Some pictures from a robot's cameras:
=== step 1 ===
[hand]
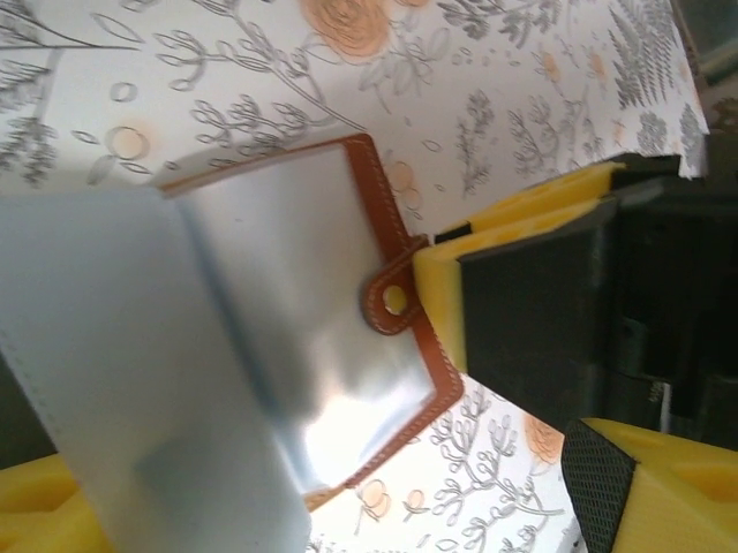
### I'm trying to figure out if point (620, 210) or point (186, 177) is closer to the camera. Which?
point (620, 210)

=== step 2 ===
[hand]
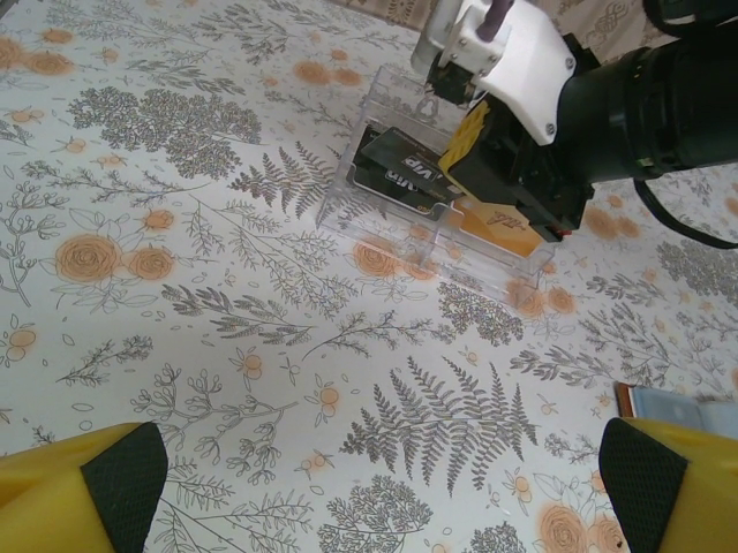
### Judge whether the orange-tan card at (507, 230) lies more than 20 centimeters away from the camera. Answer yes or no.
yes

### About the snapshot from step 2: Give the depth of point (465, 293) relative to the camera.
approximately 40.0 centimeters

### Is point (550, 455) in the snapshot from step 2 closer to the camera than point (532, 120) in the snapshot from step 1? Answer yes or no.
no

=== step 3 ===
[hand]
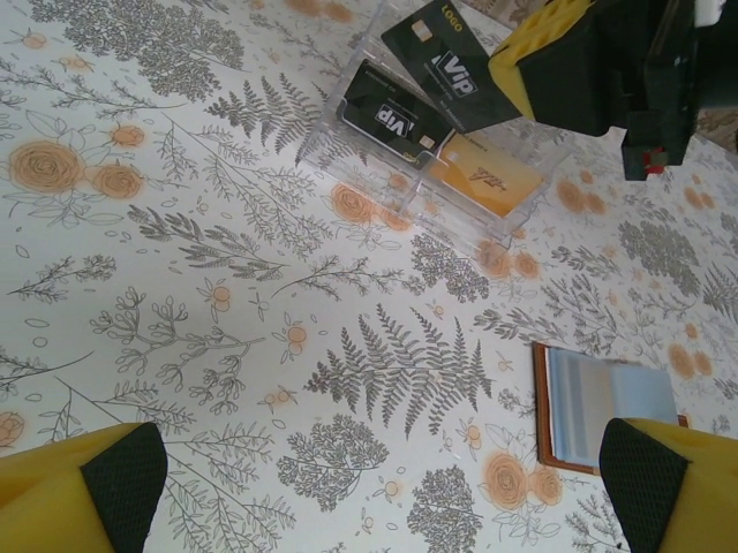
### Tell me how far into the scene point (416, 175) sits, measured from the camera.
approximately 40.3 centimeters

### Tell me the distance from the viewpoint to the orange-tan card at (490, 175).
approximately 39.2 centimeters

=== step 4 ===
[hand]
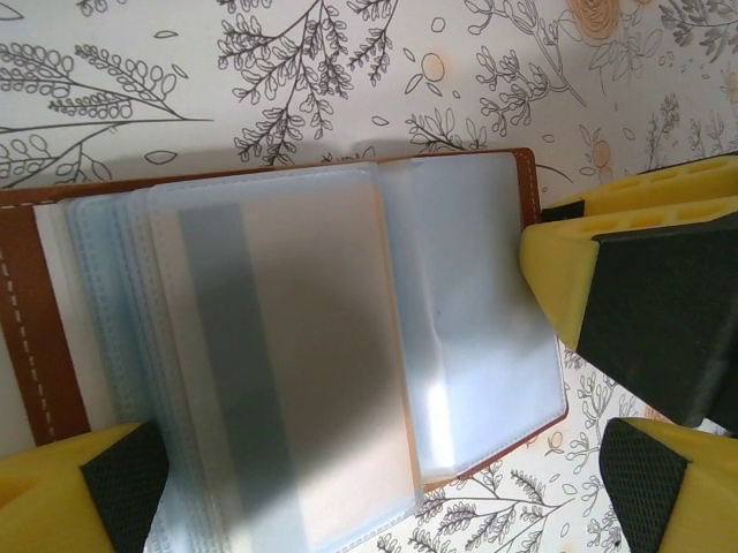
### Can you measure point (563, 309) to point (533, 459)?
approximately 7.7 centimeters

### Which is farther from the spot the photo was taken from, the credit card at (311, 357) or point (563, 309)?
point (563, 309)

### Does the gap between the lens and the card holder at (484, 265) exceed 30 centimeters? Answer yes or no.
no

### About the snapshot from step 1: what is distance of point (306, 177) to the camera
approximately 13.5 centimeters

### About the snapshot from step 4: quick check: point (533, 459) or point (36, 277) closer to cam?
point (36, 277)

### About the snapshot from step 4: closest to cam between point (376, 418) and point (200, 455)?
point (200, 455)

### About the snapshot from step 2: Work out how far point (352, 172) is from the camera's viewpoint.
approximately 39.5 centimeters

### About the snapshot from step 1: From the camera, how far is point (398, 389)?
approximately 14.7 centimeters

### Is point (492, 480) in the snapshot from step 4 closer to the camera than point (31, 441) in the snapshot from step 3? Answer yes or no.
yes

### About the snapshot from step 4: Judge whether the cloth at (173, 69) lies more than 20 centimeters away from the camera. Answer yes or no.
no

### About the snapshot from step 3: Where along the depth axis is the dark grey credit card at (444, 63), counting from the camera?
approximately 26.6 centimeters

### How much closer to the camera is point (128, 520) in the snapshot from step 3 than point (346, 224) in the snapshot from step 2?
31.5 centimeters

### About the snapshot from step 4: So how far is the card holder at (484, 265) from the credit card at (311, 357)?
approximately 6.7 centimeters

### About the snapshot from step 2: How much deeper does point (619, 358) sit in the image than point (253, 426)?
approximately 12.8 centimeters

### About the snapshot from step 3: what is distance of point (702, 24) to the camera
approximately 16.3 centimeters

